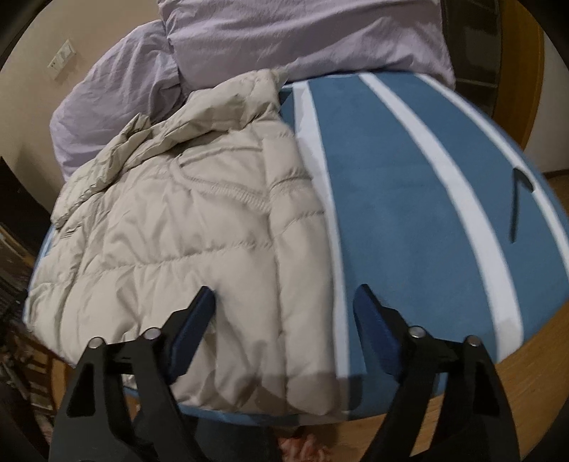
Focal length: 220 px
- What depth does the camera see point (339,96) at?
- 27.7 centimetres
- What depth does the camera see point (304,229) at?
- 12.5 centimetres
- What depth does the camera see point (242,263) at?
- 11.8 centimetres
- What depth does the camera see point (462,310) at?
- 9.6 centimetres
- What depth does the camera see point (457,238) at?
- 12.2 centimetres
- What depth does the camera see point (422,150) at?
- 17.6 centimetres
